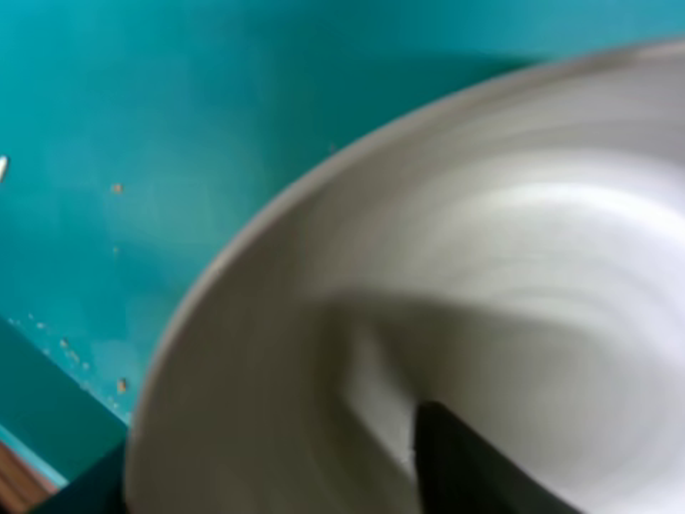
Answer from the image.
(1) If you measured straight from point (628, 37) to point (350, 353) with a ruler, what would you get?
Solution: 74 millimetres.
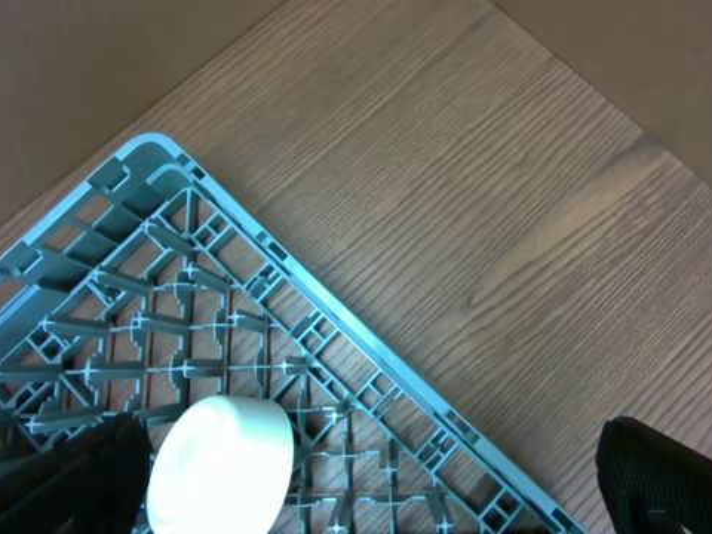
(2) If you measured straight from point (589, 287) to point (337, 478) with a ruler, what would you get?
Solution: 289 millimetres.
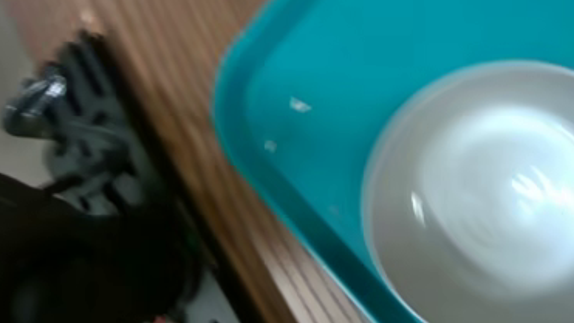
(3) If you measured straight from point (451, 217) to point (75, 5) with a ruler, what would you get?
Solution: 281 millimetres.
